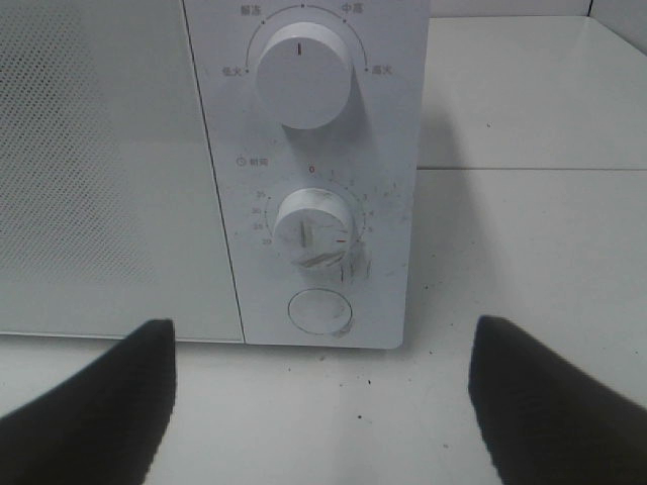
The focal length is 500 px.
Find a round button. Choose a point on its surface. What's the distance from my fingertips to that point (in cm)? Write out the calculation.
Where the fingertips would meet: at (323, 353), depth ≈ 12.0 cm
Round button: at (320, 310), depth ≈ 28.3 cm
Forward = object depth - fingertip depth = 28.3 - 12.0 = 16.3 cm
Right of the fingertips ≈ -0.1 cm
Down from the fingertips ≈ 1.8 cm
Distance = sqrt(forward^2 + right^2 + down^2) = sqrt(16.3^2 + (-0.1)^2 + 1.8^2) = 16.4 cm
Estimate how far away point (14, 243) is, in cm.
27.7
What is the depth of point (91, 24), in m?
0.208
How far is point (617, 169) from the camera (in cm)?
50.8
